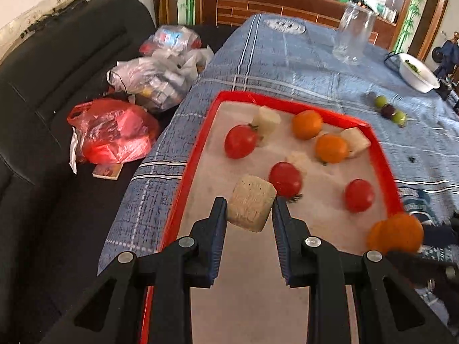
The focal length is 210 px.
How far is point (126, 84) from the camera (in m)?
0.62
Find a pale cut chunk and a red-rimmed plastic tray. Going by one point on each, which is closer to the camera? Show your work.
Pale cut chunk: pixel (251, 202), depth ≈ 11.0 cm
Red-rimmed plastic tray: pixel (392, 205), depth ≈ 17.2 cm
Comparison: 11.0 < 17.2
Closer to the camera: pale cut chunk
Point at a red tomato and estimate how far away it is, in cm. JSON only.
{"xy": [358, 192], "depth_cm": 16.9}
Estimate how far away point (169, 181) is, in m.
0.18
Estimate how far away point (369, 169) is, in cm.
21.7
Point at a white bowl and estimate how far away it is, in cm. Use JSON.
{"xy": [419, 80], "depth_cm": 38.2}
